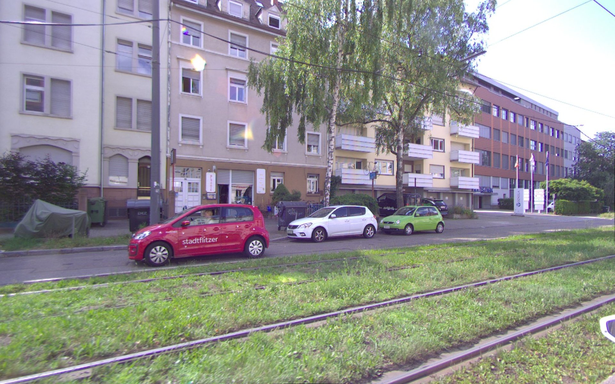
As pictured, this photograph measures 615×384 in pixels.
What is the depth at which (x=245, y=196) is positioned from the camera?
2422 cm

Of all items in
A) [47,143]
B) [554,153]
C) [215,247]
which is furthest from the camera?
[554,153]

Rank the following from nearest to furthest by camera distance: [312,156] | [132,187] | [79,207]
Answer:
[79,207] < [132,187] < [312,156]

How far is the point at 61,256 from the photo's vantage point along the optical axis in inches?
336

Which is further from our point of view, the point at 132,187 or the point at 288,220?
the point at 132,187

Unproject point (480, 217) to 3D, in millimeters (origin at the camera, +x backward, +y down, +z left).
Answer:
(-26844, 1861, -14515)

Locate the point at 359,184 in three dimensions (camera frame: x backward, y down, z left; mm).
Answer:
(-28976, -898, -4594)

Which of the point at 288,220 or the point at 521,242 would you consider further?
the point at 288,220

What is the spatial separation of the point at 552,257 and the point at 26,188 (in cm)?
1838

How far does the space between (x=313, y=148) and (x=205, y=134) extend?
904cm

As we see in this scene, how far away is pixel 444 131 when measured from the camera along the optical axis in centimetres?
3507

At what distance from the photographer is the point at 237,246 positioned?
27.6 ft

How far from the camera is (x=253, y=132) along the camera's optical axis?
2380 cm

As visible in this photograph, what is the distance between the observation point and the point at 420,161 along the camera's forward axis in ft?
109

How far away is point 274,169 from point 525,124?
215 ft

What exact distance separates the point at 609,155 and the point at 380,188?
54377 mm

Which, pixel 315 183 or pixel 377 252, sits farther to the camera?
pixel 315 183

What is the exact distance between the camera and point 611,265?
22.4 ft

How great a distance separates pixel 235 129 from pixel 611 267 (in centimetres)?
2130

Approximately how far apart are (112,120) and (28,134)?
4116 millimetres

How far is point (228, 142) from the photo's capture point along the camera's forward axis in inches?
906

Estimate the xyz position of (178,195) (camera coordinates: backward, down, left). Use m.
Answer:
(-21.35, 0.08, 8.92)

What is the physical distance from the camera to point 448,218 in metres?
24.6
